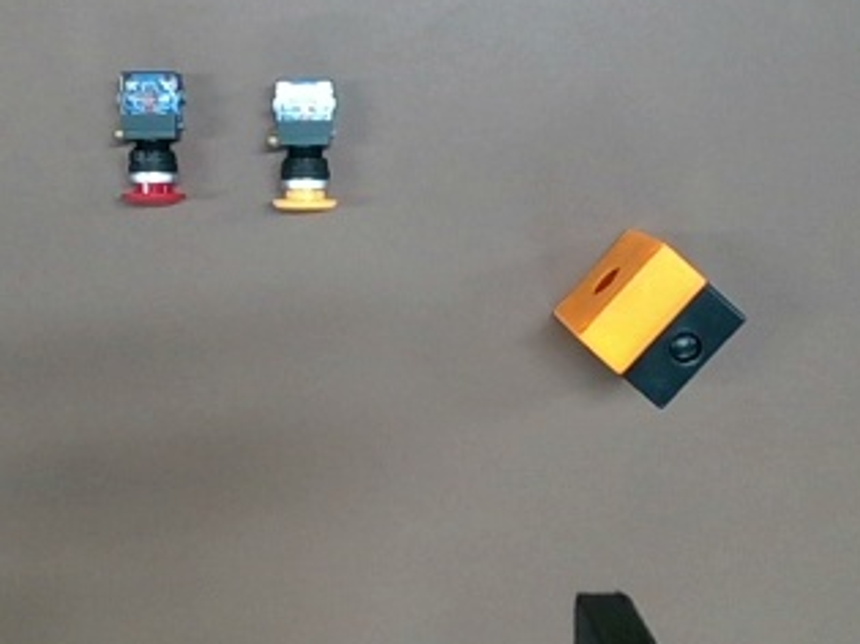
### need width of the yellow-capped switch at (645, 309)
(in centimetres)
8.3 centimeters

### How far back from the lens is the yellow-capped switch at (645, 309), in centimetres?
58.9 centimeters

